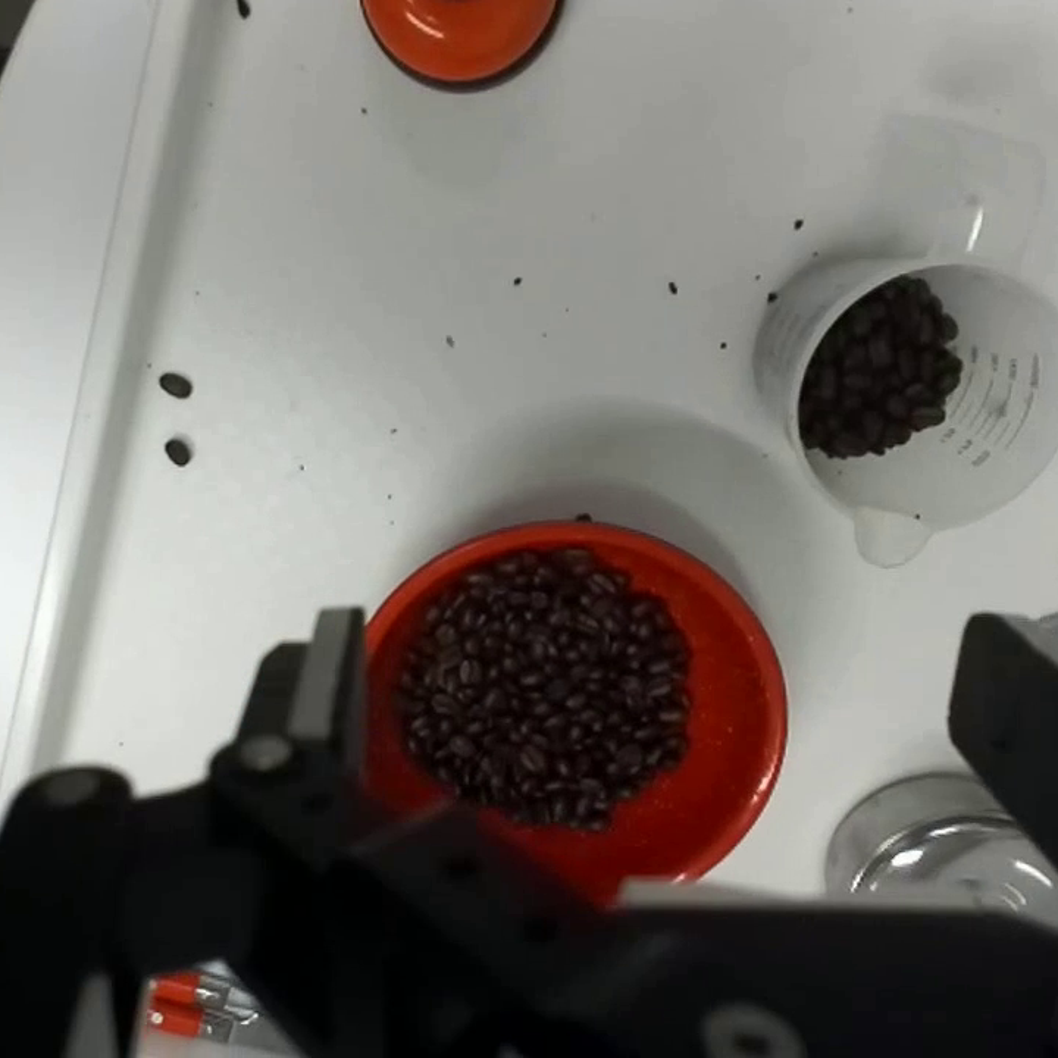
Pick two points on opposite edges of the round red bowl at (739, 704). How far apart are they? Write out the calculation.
Real size ~ 16.5 cm
Edge pixels: (380, 610), (773, 785)
Size in the image = sqrt((773 - 380)**2 + (785 - 610)**2) = 430 px
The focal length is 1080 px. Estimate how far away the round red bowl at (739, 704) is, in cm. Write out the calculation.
Distance = focal length * real size / size in the image = 1080 * 16.5 / 430 = 41.4 cm
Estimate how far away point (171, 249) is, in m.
0.398
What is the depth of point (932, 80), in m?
0.376
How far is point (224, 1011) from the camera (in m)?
0.502
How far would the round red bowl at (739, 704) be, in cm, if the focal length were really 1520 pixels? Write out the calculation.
Distance = focal length * real size / size in the image = 1520 * 16.5 / 430 = 58.3 cm
